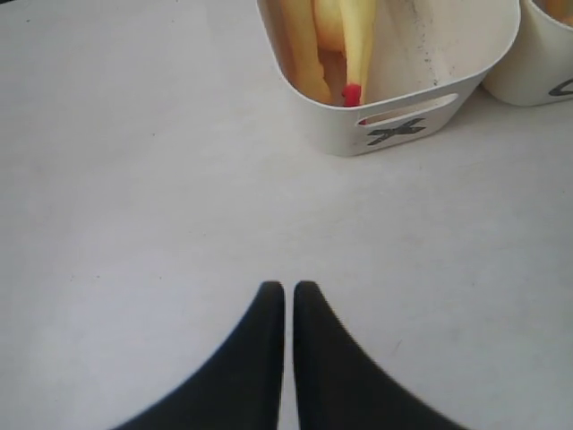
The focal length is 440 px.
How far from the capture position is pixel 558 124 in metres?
0.423

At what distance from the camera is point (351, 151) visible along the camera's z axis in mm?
418

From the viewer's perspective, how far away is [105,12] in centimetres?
51.9

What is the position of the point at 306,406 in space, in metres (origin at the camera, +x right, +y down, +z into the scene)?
(0.004, 0.038, 0.080)

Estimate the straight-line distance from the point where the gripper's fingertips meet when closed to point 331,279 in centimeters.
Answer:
30.6

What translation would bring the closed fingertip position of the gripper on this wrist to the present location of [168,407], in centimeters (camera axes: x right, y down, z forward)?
(-1.8, -0.2, -5.7)

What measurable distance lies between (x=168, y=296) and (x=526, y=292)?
1.088ft

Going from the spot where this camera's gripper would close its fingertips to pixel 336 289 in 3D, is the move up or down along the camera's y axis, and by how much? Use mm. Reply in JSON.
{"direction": "down", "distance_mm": 58}

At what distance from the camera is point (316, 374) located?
0.074m

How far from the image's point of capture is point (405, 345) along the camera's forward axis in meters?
0.398

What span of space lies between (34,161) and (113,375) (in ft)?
0.803

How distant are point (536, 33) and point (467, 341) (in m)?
0.258

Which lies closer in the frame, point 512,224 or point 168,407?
point 168,407

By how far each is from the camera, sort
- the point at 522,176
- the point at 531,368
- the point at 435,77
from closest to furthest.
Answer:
the point at 531,368 < the point at 522,176 < the point at 435,77

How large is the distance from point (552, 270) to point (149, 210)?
387 millimetres

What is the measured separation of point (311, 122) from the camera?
0.366 meters

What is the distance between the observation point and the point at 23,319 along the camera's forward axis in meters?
0.450

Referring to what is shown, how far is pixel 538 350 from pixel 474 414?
7.7 centimetres

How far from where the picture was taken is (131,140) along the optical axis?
47.9 centimetres

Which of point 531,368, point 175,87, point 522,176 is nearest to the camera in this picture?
point 531,368

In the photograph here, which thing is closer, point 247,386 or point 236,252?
point 247,386

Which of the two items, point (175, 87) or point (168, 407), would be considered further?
point (175, 87)

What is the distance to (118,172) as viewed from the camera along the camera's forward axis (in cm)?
47.2

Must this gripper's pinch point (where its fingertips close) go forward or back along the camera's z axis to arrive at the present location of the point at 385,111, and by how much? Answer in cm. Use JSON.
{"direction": "forward", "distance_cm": 19.8}

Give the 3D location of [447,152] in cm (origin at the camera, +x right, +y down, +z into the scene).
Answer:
(15.7, -4.1, 43.0)

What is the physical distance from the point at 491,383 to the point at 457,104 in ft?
0.787

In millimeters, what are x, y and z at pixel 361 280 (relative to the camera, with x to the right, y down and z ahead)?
(72, 81, 415)
